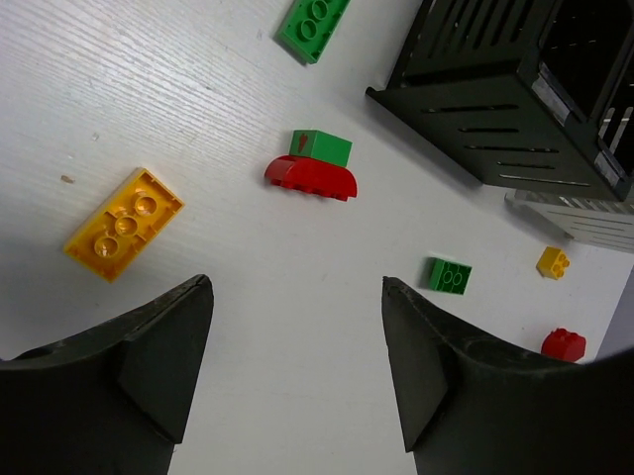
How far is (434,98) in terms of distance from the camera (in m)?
0.273

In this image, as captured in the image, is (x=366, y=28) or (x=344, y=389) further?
(x=344, y=389)

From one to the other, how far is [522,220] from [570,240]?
135 millimetres

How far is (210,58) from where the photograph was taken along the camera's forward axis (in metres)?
0.248

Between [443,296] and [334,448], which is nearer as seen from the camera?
[334,448]

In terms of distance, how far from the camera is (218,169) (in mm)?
267

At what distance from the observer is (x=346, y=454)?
0.403 meters

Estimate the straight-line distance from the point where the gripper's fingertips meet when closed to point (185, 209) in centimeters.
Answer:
14.2

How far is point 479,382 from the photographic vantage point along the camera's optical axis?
6.2 centimetres

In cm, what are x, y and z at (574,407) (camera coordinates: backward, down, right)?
(-4.5, 1.9, 3.1)

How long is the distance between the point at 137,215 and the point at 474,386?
8.45 inches

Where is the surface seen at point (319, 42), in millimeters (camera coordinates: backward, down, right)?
(-276, -142, 7)

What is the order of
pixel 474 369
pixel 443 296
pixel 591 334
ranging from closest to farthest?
pixel 474 369 → pixel 443 296 → pixel 591 334

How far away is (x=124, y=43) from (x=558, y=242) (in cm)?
55.8

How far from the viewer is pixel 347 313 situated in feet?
1.175

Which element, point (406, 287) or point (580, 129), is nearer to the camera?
point (406, 287)

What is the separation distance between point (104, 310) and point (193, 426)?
4.76 inches

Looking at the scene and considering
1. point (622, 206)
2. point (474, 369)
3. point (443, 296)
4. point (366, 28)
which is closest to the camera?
point (474, 369)

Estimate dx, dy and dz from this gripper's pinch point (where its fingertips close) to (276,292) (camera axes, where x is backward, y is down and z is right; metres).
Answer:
(-0.164, 0.025, -0.021)

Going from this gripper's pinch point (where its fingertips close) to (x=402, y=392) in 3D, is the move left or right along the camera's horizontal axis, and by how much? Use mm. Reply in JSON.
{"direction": "right", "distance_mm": 33}

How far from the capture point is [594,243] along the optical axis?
0.508 m

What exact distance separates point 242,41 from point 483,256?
34.7 cm

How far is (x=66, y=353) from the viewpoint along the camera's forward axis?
74 millimetres

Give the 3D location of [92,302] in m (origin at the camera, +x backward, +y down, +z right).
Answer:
(-0.244, 0.039, -0.137)

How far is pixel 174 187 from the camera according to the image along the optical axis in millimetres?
255

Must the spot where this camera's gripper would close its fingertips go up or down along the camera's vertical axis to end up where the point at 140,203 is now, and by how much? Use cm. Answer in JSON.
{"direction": "up", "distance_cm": 3.9}

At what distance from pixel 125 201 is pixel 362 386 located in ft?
0.938
